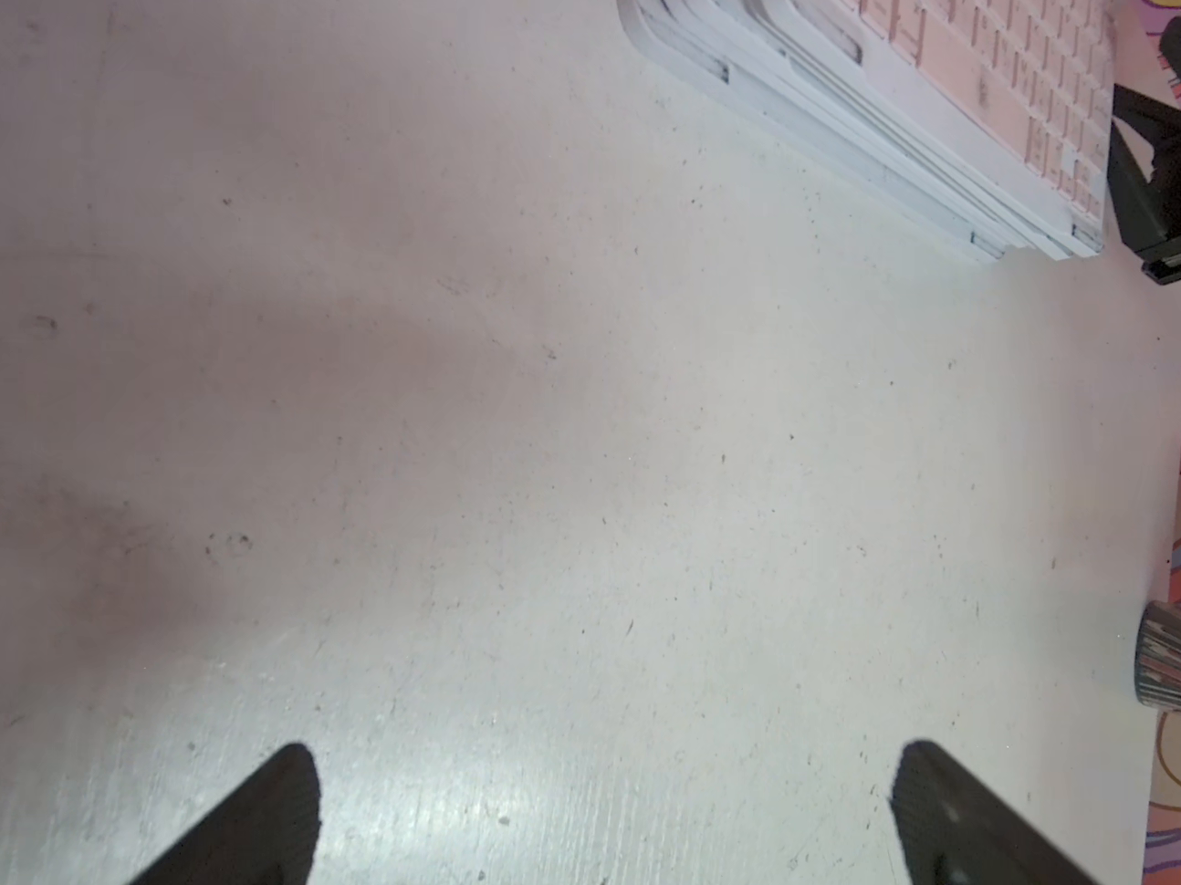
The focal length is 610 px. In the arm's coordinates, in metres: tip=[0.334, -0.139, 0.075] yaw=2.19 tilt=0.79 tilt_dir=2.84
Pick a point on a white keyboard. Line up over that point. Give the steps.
White keyboard: pixel (904, 26)
Where the gripper would land: (443, 660)
Error right in the picture ≈ 0.135 m
Error up in the picture ≈ 0.168 m
Picture right, in the arm's axes = (cos(yaw), sin(yaw)) = (cos(2.19), sin(2.19)) = (-0.580, 0.814)
Picture up, in the arm's axes = (-sin(yaw), cos(yaw)) = (-0.814, -0.580)
Move = error right × picture right + error up × picture up = 0.135 × (-0.580, 0.814) + 0.168 × (-0.814, -0.580) = (-0.215, 0.012) m
Target = tip + move = (0.334, -0.139) + (-0.215, 0.012) = (0.119, -0.127) m
Length of the move = √((-0.215)² + 0.012²) = 0.215 m
Lined up before moving (within 0.02 m)? 0.215 ≥ 0.02, so no
